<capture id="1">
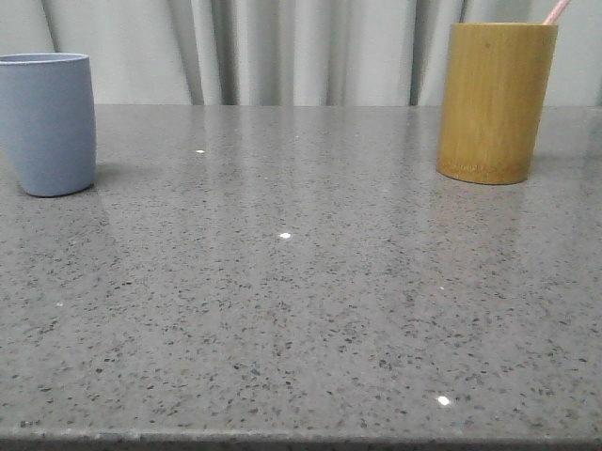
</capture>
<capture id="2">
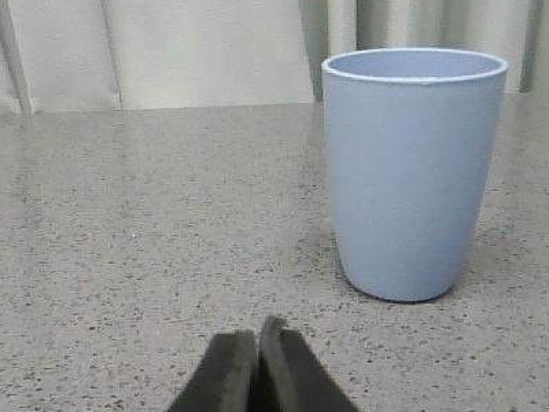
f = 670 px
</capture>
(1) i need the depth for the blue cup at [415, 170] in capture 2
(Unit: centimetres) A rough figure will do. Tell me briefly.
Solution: 27 cm.
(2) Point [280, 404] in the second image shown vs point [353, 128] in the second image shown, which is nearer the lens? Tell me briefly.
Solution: point [280, 404] in the second image shown
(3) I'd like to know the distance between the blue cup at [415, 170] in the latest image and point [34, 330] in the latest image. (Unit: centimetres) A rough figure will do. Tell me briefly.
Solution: 18 cm
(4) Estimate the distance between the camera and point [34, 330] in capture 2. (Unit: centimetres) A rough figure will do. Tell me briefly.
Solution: Approximately 29 cm.
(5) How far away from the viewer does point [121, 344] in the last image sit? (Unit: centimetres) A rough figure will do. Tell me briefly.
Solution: Close to 28 cm.
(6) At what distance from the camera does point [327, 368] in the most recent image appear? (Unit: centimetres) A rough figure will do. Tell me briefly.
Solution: Around 26 cm.
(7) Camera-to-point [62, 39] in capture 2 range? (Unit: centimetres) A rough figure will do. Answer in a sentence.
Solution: Its depth is about 63 cm.
